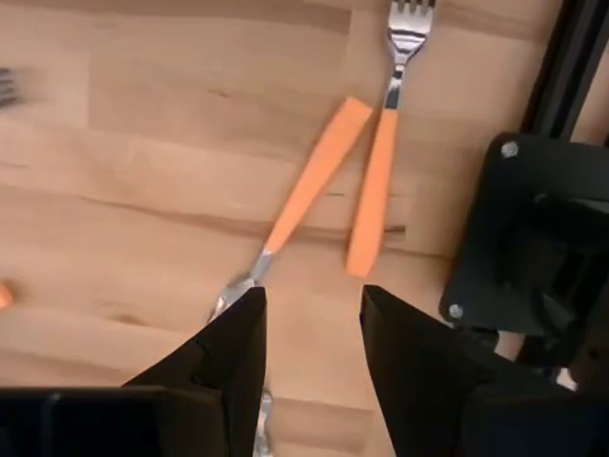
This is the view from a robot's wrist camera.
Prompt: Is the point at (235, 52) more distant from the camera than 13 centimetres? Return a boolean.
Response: True

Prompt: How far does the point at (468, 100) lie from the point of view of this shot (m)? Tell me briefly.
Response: The point at (468, 100) is at a depth of 0.254 metres.

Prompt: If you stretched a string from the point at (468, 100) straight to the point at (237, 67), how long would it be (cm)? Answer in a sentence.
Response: The real-world distance between the point at (468, 100) and the point at (237, 67) is approximately 14.1 centimetres.

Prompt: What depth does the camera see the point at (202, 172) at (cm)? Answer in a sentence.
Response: From the lens, the point at (202, 172) is about 26.5 centimetres away.

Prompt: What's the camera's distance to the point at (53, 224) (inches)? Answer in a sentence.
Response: The distance between the lens and the point at (53, 224) is 10.8 inches.

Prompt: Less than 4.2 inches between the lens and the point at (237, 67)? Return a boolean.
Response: False

